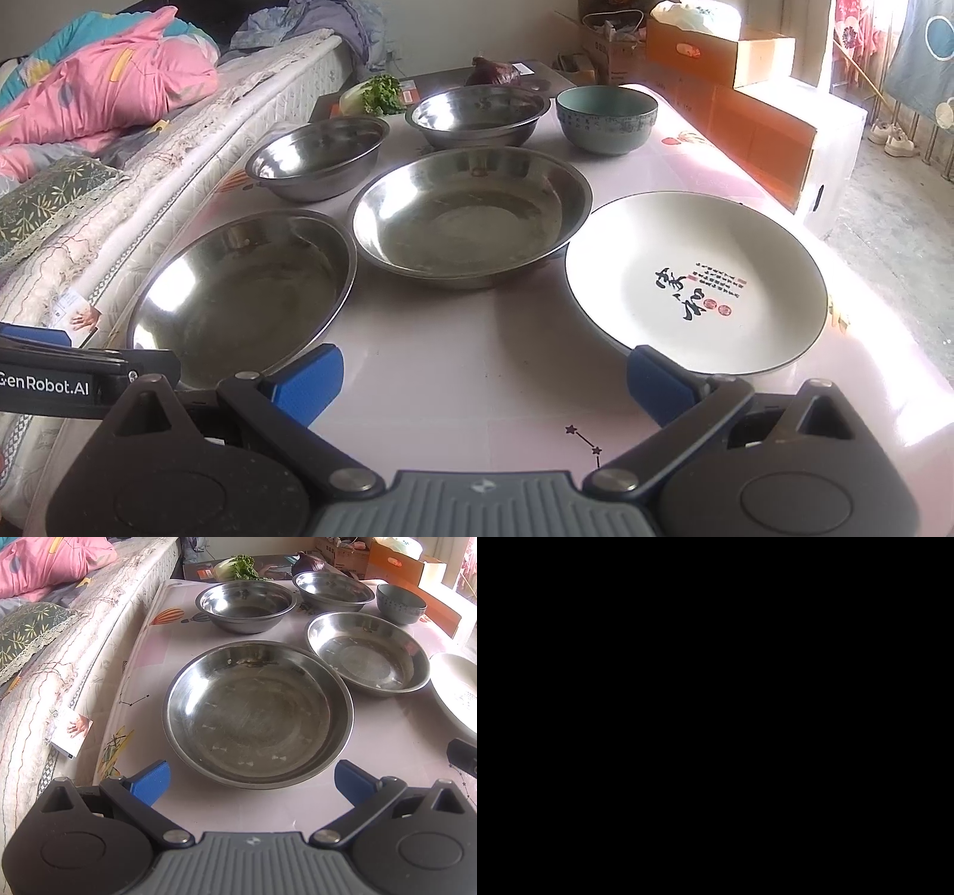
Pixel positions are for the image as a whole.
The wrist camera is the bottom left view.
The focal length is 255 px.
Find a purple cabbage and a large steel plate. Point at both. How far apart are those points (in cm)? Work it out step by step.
Purple cabbage: pixel (308, 563), depth ≈ 63.6 cm
Large steel plate: pixel (259, 713), depth ≈ 28.6 cm
Difference across the image ≈ 43.7 cm
Depth difference = 63.6 − 28.6 = 35.0 cm
Total distance = √(difference across the image² + depth difference²) = √(43.7² + 35.0²) = 56.0 cm
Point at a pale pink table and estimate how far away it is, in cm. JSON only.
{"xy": [284, 812], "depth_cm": 21.4}
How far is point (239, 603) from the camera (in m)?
0.445
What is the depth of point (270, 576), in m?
0.733
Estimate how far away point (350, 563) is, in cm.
148.8
